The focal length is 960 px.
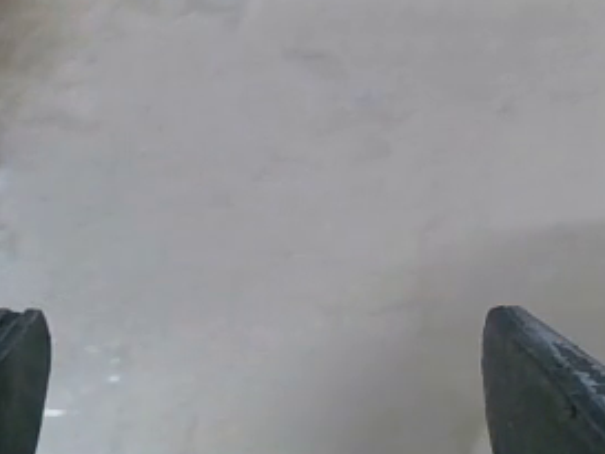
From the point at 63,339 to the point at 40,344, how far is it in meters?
0.153

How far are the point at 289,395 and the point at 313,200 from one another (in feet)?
0.205

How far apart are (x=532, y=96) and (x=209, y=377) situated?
0.145m

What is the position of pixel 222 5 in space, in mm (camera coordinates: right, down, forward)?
(-27, -76, 322)

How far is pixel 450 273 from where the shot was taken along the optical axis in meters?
0.312

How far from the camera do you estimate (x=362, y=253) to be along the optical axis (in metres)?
0.310

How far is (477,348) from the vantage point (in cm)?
30.8

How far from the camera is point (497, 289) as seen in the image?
313 millimetres

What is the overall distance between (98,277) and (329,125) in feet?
0.295

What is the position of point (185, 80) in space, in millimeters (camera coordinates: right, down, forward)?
(-39, -49, 315)

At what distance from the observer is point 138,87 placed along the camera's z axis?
31.3 centimetres

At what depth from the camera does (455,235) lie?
1.034 feet

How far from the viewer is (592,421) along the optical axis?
97 mm

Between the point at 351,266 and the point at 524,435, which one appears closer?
the point at 524,435

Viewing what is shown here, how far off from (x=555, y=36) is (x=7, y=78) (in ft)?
0.618

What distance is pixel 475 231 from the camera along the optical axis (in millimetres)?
316

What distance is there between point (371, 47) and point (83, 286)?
0.125 meters

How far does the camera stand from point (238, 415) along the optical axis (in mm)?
296

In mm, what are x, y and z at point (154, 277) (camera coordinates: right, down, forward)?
(-47, 16, 302)

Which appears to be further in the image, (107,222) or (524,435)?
(107,222)
